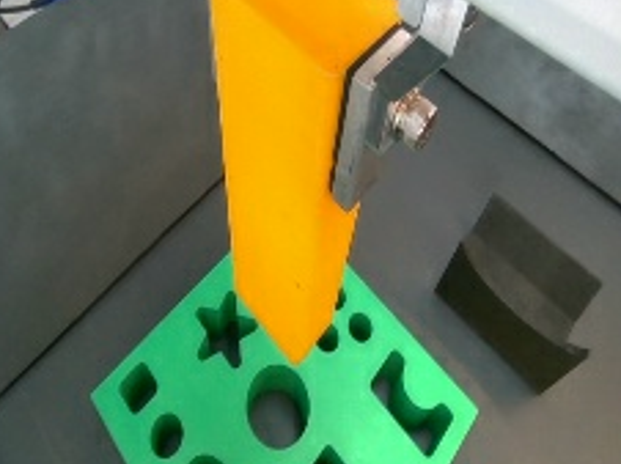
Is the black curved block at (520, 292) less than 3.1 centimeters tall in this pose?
Nope.
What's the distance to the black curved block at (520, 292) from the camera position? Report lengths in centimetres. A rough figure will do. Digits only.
45
